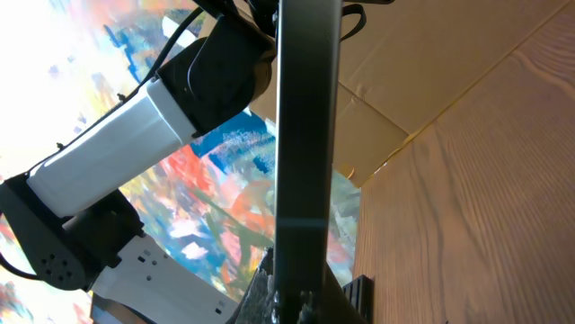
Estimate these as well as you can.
| closer one (point (206, 294), the phone located at (305, 135)) | the phone located at (305, 135) |
| point (533, 27) observed depth | 55.2 cm |
| farther of point (424, 157) and point (91, 34) | point (91, 34) |
| viewer distance to point (154, 36) | 82.5 cm |
| nearer item, point (26, 15) vs point (180, 220) | point (26, 15) |
| distance between the phone located at (305, 135) and point (91, 34) | 108.5 cm |
| point-to-point distance point (154, 36)–point (26, 15) | 45.6 cm |
